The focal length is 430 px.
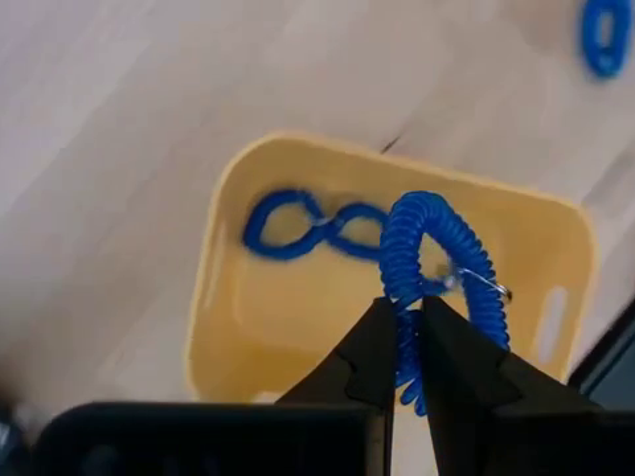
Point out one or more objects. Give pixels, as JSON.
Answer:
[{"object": "dark blue spring keychain", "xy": [434, 258]}]

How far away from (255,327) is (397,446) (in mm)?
125

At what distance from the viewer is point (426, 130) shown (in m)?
0.28

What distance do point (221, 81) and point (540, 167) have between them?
8.89 inches

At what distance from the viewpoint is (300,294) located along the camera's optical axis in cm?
28.5

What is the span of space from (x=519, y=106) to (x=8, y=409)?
1.269 ft

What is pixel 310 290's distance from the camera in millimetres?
285

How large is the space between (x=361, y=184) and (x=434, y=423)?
219mm

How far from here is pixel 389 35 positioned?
27.3 cm

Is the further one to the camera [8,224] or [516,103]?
[516,103]

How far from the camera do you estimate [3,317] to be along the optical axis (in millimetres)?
271

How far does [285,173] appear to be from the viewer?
0.883 ft

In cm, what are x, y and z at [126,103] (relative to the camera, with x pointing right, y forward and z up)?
(-11.2, 26.2, 7.9)

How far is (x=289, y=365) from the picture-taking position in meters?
0.28

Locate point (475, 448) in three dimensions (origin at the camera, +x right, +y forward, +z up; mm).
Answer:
(19, 51, -26)

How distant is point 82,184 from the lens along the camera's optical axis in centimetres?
26.5

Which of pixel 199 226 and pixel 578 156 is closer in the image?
pixel 199 226

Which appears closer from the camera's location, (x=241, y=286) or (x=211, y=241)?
(x=211, y=241)
